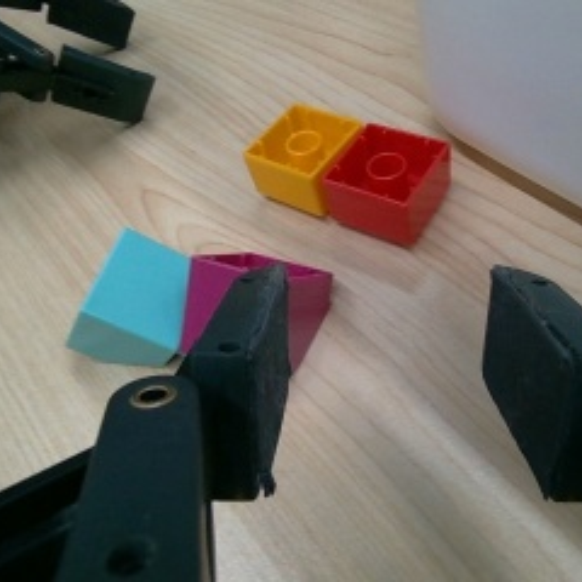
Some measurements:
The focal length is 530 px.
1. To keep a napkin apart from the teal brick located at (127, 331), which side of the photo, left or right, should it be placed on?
Right.
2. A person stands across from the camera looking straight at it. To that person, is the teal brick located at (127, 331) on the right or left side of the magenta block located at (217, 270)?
Right.
